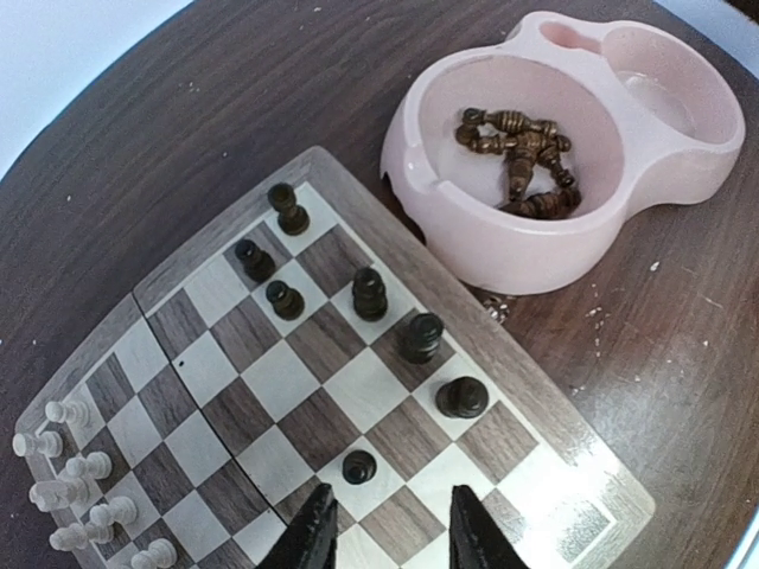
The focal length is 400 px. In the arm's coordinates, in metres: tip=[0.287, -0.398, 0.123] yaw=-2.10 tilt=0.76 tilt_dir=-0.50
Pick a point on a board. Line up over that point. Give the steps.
Board: pixel (230, 408)
Where the gripper would land: (399, 470)
Gap right in the image ≈ -0.084 m
Gap up in the image ≈ 0.026 m
Image right, in the arm's axes = (cos(yaw), sin(yaw)) = (cos(-2.10), sin(-2.10)) = (-0.505, -0.863)
Image up, in the arm's axes = (-sin(yaw), cos(yaw)) = (0.863, -0.505)
Move = gap right · image right + gap up · image up = -0.084 · (-0.505, -0.863) + 0.026 · (0.863, -0.505) = (0.065, 0.059) m
Target = tip + move = (0.287, -0.398) + (0.065, 0.059) = (0.352, -0.339) m
Length of the move = √(0.065² + 0.059²) = 0.088 m
Lined up before the move (within 0.02 m)? 0.088 ≥ 0.02, so no
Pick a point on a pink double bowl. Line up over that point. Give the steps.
Pink double bowl: pixel (649, 115)
Where the gripper would land: (399, 470)
Gap right in the image ≈ 0.161 m
Gap up in the image ≈ 0.195 m
Image right, in the arm's axes = (cos(yaw), sin(yaw)) = (cos(-2.10), sin(-2.10)) = (-0.505, -0.863)
Image up, in the arm's axes = (-sin(yaw), cos(yaw)) = (0.863, -0.505)
Move = gap right · image right + gap up · image up = 0.161 · (-0.505, -0.863) + 0.195 · (0.863, -0.505) = (0.087, -0.237) m
Target = tip + move = (0.287, -0.398) + (0.087, -0.237) = (0.374, -0.635) m
Length of the move = √(0.087² + (-0.237)²) = 0.252 m
Lined up before the move (within 0.02 m)? 0.252 ≥ 0.02, so no
